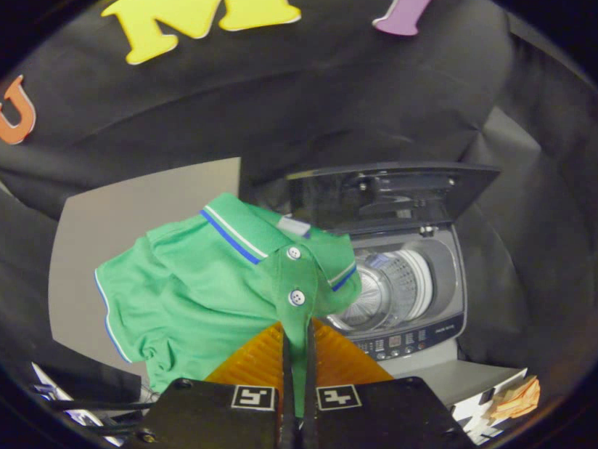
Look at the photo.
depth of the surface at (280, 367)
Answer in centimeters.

About 8.5 cm from the camera.

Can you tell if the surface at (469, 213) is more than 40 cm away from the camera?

yes

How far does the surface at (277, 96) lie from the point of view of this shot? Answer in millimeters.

It's roughly 516 mm from the lens.

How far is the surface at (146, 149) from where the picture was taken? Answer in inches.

I'd say 22.2 in.

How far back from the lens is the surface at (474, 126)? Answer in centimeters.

It's about 48.4 cm away.

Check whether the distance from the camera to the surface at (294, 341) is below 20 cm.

yes

